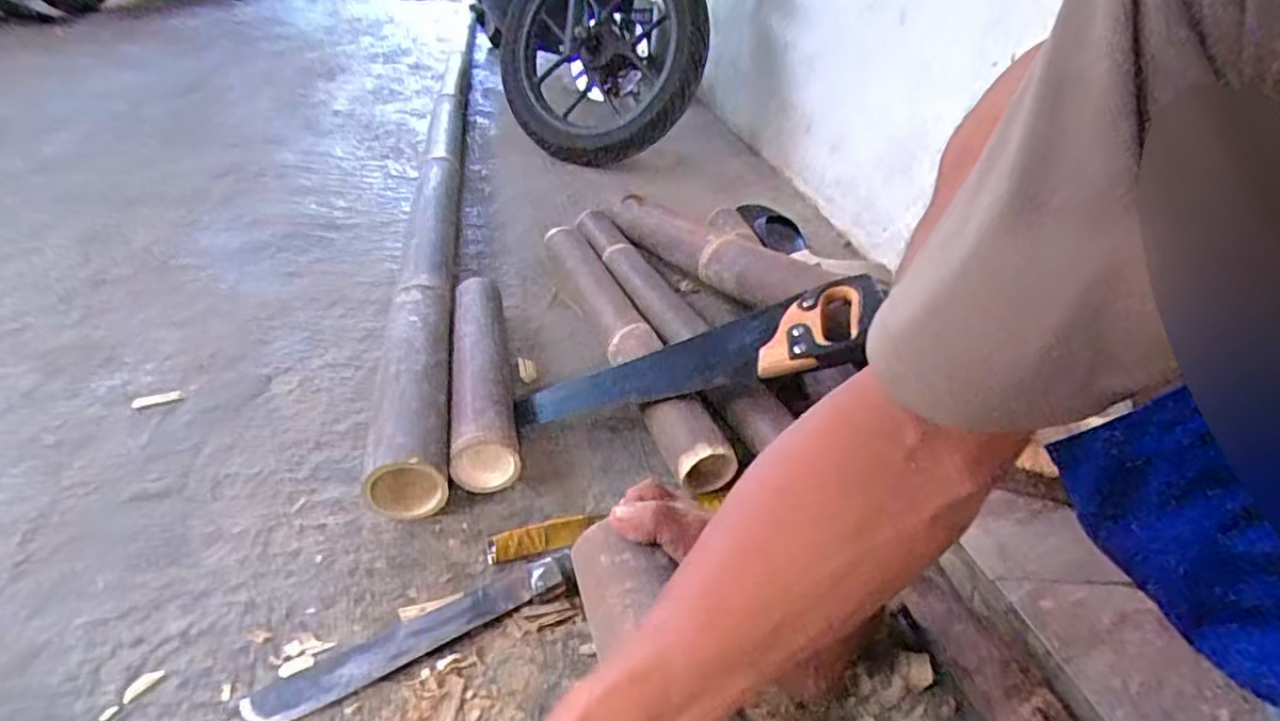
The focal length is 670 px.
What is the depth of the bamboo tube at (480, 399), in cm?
78.2
